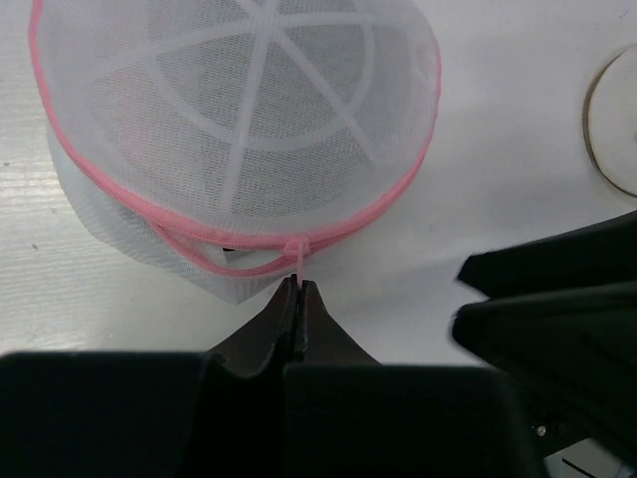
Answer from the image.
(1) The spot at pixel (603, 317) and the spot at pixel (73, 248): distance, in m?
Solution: Just about 0.267 m.
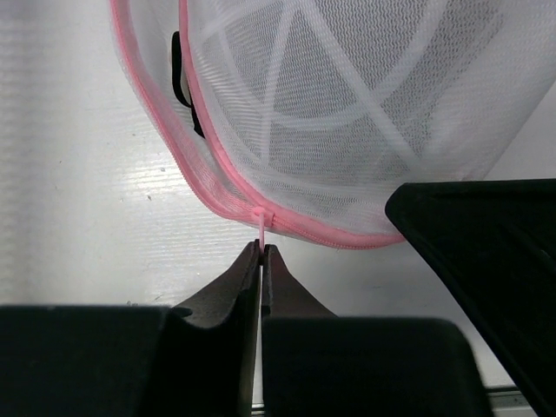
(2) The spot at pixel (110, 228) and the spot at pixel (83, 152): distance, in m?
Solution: Just about 0.064 m.
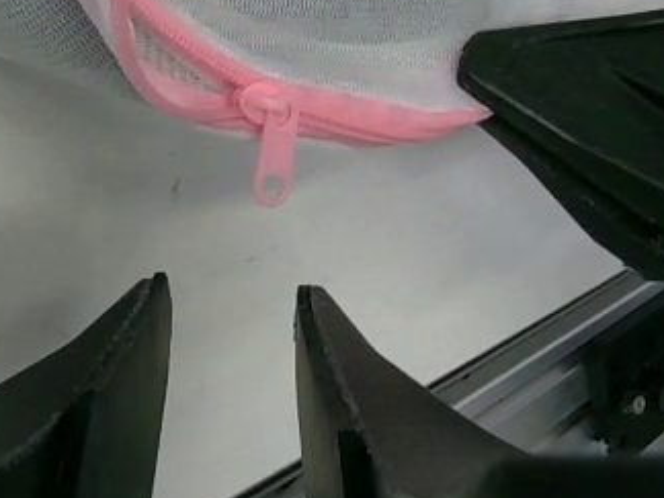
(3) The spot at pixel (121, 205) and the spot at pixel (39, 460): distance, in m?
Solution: Just about 0.186 m.
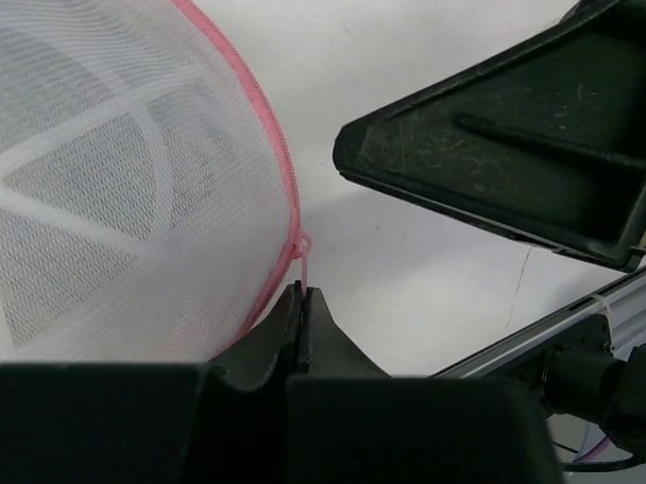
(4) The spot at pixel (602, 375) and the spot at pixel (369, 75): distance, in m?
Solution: Just about 0.326 m.
